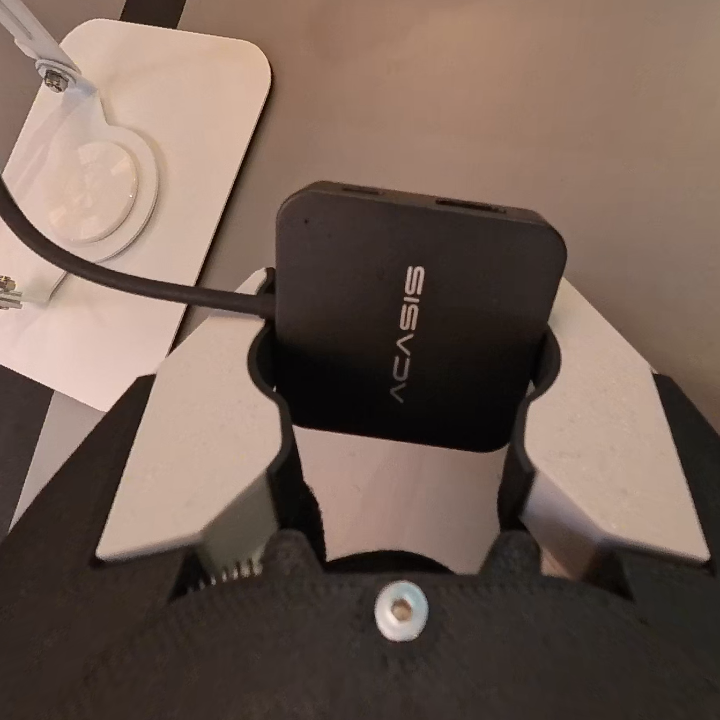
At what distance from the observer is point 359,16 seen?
0.740 feet

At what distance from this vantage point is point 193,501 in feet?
0.232

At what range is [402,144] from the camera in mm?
215

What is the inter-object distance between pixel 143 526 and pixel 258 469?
0.017 m

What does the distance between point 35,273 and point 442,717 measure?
1.042 feet

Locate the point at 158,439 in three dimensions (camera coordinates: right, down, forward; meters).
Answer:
(-0.033, 0.013, 0.080)

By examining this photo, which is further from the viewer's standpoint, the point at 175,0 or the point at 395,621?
the point at 175,0

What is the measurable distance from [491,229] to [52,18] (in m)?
0.385

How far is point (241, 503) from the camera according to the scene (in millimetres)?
70

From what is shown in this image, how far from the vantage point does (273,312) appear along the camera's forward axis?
0.105 m

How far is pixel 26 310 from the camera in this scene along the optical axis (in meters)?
0.280

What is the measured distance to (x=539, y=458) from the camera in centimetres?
7.0

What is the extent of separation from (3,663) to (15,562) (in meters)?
0.013

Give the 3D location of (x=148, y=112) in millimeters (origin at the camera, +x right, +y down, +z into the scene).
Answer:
(-126, -152, 262)

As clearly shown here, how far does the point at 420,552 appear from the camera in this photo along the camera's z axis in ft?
0.669

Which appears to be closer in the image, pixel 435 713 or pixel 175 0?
pixel 435 713

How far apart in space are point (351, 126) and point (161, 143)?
11.7 centimetres

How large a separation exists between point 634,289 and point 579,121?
8.6cm

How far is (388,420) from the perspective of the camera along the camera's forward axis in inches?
4.29

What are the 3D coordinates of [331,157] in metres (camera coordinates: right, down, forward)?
(-0.014, -0.112, 0.227)
